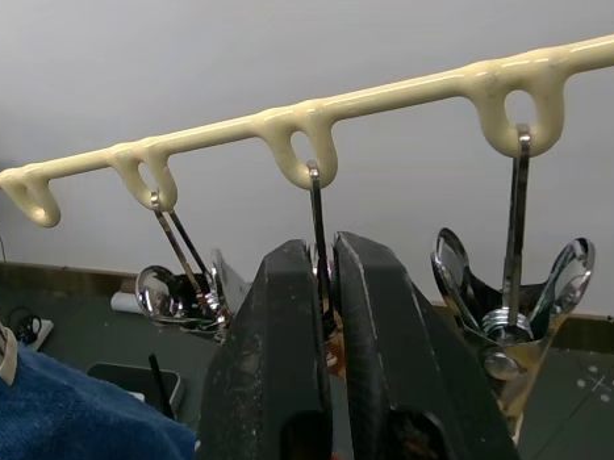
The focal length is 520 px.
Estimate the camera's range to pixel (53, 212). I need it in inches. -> approx. 6.0in
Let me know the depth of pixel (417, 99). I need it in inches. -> approx. 4.4in
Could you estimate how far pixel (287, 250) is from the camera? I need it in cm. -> approx. 9.5cm
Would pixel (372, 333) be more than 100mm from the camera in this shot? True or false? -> false
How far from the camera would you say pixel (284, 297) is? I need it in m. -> approx. 0.077m
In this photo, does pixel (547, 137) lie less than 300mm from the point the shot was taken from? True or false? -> true
